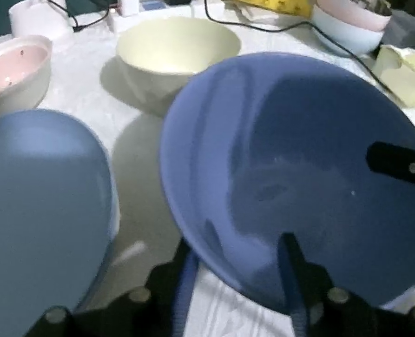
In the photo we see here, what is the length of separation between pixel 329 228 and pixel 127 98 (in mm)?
230

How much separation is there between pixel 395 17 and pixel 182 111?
0.542 m

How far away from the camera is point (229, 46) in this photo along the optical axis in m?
0.270

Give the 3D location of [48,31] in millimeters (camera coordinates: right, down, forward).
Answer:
(-242, -200, 341)

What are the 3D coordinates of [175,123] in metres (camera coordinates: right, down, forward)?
(-0.016, -0.022, 0.142)

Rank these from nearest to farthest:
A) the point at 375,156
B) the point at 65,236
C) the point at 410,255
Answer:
the point at 410,255, the point at 375,156, the point at 65,236

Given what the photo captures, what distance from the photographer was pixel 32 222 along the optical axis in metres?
0.185

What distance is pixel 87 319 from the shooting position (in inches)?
2.92

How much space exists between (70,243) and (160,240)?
0.214 feet

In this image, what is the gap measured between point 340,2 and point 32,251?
439 mm

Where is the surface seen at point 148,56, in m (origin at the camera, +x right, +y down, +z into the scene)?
(-0.065, -0.119, 0.286)

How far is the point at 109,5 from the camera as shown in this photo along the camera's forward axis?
1.300ft

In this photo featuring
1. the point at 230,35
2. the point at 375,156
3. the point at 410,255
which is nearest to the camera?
the point at 410,255

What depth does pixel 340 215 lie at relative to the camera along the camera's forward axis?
184 millimetres

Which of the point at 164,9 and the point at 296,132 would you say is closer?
the point at 296,132

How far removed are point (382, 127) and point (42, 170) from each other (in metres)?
0.261

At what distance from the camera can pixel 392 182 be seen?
164mm

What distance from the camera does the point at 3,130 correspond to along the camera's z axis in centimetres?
20.9

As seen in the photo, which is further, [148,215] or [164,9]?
[164,9]

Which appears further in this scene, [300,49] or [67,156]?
[300,49]

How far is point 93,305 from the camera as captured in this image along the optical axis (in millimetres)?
163

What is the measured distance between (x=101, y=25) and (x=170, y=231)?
37.0cm

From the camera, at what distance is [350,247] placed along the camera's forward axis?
165 mm
